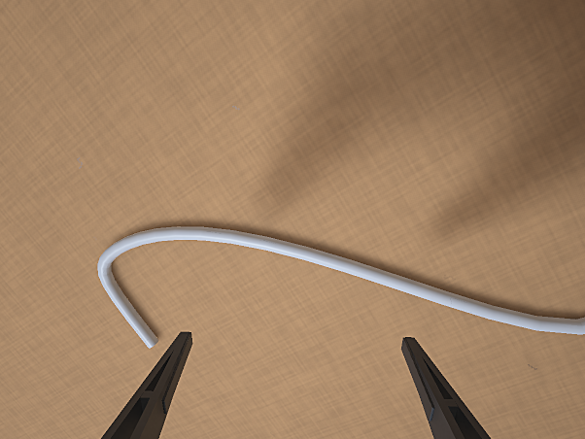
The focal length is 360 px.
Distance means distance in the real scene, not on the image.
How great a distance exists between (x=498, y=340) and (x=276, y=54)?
16.8cm

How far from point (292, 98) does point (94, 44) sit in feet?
0.30

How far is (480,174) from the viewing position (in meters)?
0.15

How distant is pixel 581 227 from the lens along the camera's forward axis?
0.15 meters

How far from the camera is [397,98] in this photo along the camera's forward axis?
5.82 inches

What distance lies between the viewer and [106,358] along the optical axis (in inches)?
8.40

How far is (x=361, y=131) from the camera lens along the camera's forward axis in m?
0.15

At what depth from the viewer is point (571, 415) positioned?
18.1cm

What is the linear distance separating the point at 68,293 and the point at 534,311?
0.801 feet

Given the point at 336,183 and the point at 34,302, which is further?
the point at 34,302

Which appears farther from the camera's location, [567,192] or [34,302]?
[34,302]

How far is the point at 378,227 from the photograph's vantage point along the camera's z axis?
16.6cm

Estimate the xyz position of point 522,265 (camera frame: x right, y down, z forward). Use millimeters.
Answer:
(103, 21, 162)

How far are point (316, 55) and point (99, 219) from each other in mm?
135

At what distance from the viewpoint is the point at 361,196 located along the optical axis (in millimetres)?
162

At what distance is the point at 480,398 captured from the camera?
0.608 feet

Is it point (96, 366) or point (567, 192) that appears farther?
point (96, 366)

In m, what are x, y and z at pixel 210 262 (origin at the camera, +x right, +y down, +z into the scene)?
(-0.043, 0.022, 0.183)

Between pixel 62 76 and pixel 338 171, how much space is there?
13.6cm

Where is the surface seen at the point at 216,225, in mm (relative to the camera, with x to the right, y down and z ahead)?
(-38, 3, 177)

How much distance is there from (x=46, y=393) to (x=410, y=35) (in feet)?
0.96
